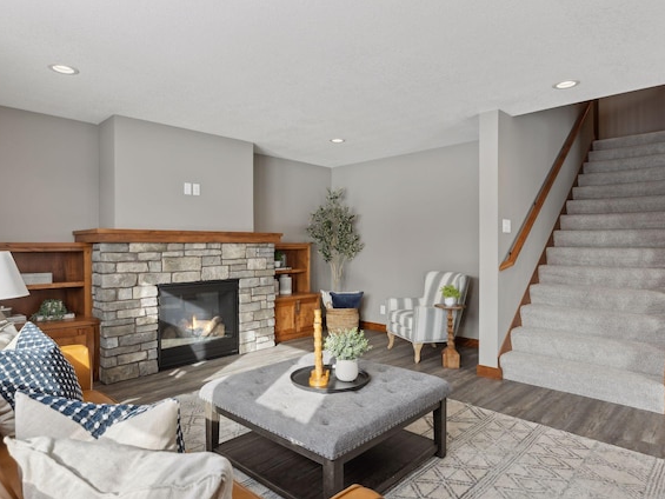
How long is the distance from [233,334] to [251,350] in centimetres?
29

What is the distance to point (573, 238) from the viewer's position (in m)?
4.93

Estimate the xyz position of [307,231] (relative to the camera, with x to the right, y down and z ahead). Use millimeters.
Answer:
(-369, -271, 6417)

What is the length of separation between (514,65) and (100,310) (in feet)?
12.9

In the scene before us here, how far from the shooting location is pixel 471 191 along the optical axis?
523 centimetres

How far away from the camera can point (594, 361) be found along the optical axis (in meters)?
3.71

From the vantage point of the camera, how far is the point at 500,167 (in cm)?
401

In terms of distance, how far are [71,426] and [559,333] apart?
4.09 meters

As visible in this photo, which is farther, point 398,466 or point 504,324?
point 504,324

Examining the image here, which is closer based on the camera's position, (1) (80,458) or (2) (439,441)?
(1) (80,458)

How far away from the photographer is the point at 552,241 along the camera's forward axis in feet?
16.5

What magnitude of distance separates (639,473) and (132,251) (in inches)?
160

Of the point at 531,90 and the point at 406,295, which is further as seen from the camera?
the point at 406,295

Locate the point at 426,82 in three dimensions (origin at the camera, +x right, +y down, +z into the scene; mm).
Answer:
(714, -1265, 3297)

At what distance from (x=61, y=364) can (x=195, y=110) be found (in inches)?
106

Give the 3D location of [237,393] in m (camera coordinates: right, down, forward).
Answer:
(-0.51, 0.77, 2.31)

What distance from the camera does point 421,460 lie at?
7.91ft

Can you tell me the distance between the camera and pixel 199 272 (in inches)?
177

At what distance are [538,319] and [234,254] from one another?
3222 mm

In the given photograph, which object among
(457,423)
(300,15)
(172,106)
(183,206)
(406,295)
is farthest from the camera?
(406,295)

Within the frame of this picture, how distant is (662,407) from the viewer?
10.4ft

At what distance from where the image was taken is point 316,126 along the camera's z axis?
4477 millimetres

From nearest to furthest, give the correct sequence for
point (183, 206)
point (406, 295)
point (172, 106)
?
1. point (172, 106)
2. point (183, 206)
3. point (406, 295)
